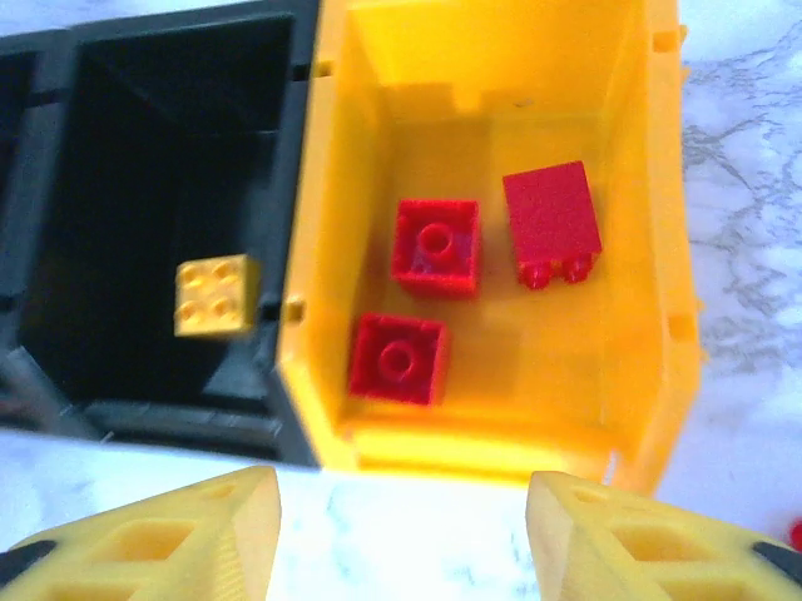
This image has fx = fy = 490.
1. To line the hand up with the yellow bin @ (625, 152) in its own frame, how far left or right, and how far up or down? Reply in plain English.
Aligning the claw with the yellow bin @ (625, 152) in gripper coordinates takes 8.0 centimeters right and 4.8 centimeters up.
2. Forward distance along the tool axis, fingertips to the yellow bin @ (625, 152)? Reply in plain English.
The gripper's remaining advance to be level with the yellow bin @ (625, 152) is 11.6 centimeters.
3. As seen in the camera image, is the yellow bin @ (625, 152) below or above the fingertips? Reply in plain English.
In the camera image, the yellow bin @ (625, 152) is above the fingertips.
